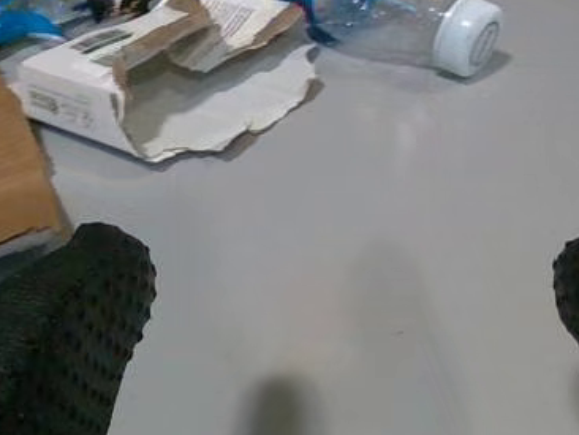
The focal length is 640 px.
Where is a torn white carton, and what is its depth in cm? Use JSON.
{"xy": [158, 86], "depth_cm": 26.4}
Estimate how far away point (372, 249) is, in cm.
19.3
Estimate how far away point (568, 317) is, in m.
0.100
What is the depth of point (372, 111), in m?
0.253
